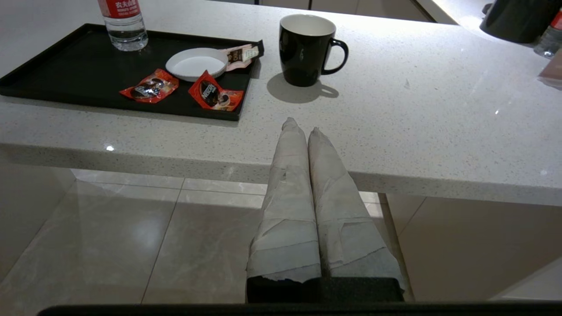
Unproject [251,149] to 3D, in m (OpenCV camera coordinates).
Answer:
(-0.041, -0.013, 0.368)

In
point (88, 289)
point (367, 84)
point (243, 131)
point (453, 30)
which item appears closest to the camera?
point (243, 131)

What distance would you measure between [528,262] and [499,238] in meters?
0.076

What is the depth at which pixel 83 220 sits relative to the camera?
1.162 meters

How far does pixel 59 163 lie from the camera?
357 millimetres

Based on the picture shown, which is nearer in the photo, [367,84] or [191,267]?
[367,84]

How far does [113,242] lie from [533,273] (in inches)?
51.44

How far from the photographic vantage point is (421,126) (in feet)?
1.457

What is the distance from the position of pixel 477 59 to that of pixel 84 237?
1433mm

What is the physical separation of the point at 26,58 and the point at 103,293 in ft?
2.835

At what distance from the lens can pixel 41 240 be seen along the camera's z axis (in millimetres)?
1096

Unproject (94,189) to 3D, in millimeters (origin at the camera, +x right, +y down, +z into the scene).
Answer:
(-842, 137, 1255)

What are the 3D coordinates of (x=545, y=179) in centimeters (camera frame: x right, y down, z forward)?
(36.2, 2.8, 38.6)

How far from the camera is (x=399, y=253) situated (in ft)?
3.713

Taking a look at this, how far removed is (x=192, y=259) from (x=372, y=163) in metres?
0.953

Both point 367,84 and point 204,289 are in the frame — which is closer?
point 367,84

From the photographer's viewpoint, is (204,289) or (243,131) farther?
(204,289)

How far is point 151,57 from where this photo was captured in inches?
19.95

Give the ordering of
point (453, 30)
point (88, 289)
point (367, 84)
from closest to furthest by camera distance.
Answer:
1. point (367, 84)
2. point (453, 30)
3. point (88, 289)

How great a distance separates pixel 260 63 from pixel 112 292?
3.237 ft

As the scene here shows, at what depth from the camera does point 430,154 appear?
15.75 inches

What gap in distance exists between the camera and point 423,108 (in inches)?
18.91

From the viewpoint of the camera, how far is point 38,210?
1.120m
